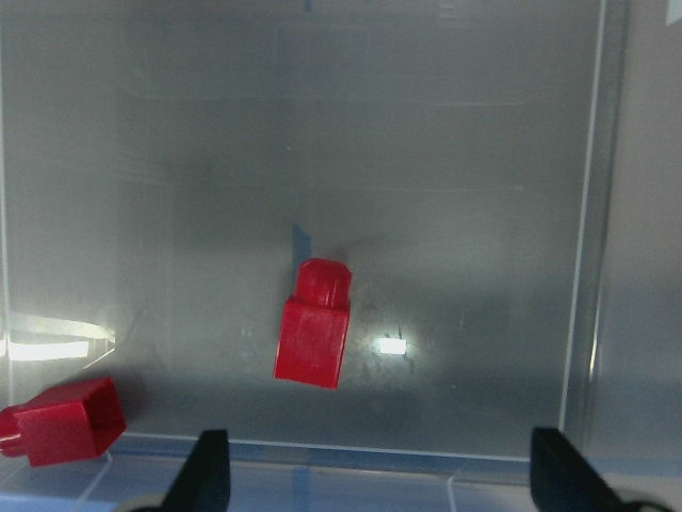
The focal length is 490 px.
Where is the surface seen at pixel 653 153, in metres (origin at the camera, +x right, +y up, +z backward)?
(0.155, 0.051, -0.247)

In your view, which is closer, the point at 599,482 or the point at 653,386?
the point at 599,482

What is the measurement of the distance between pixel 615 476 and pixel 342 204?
8.24 inches

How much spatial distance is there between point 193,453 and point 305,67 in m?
0.19

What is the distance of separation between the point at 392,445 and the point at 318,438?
42 mm

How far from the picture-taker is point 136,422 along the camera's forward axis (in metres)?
0.28

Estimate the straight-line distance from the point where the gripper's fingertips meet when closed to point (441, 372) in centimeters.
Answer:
11.5

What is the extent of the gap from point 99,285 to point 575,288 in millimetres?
255

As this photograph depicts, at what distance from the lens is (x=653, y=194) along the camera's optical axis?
25.0 centimetres

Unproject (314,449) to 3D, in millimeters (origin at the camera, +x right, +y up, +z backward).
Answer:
(-17, -108, -275)

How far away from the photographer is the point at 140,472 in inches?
10.58

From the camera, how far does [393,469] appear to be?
0.27 metres

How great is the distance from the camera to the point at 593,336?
0.26m

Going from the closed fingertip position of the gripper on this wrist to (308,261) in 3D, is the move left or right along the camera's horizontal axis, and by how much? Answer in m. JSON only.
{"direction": "left", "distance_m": 0.030}

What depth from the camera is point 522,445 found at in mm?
270

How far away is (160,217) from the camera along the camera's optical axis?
26.3 centimetres

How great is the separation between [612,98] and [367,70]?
4.87 inches

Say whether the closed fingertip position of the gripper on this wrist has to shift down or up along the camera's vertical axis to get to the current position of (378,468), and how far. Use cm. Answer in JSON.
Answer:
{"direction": "down", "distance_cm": 6.0}

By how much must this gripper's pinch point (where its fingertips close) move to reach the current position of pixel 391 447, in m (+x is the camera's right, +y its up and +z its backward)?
(0.014, -0.048, -0.113)

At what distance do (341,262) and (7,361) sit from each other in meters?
0.20

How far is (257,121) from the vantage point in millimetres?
255

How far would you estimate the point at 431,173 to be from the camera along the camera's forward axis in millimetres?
255

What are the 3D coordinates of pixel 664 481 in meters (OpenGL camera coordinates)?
(0.173, -0.122, -0.265)

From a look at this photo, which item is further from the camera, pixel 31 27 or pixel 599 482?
pixel 31 27
